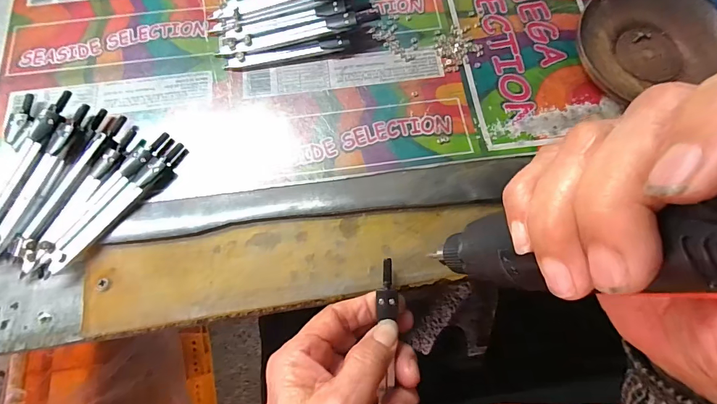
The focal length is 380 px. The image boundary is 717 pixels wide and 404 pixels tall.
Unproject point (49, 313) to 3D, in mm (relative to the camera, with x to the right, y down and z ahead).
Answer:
(-198, 71, 245)

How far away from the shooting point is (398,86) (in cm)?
29.2

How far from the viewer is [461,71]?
29.7cm

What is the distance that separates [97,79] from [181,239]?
15.3cm

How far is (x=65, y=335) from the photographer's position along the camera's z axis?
24.0cm

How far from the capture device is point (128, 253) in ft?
0.831

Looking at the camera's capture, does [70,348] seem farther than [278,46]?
Yes

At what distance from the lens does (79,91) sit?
28.9cm

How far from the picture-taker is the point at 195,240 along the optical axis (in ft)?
0.839

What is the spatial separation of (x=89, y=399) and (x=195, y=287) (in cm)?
31.4

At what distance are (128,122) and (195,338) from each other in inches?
25.42

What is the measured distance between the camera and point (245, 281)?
24.8cm

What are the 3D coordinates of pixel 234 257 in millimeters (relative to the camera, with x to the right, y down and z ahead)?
(-82, 36, 253)

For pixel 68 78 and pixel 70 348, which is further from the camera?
pixel 70 348

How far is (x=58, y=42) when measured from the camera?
0.309 meters

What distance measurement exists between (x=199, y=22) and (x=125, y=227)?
0.176m

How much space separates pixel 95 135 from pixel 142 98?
43 mm

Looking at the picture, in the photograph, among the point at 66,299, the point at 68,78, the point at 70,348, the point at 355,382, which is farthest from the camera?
the point at 70,348

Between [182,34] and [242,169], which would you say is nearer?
[242,169]

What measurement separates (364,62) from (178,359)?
0.516 m

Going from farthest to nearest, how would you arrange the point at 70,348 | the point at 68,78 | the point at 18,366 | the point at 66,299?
the point at 70,348 > the point at 18,366 > the point at 68,78 > the point at 66,299

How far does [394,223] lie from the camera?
25.7 cm

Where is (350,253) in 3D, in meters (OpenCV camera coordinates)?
(-0.005, 0.034, 0.253)
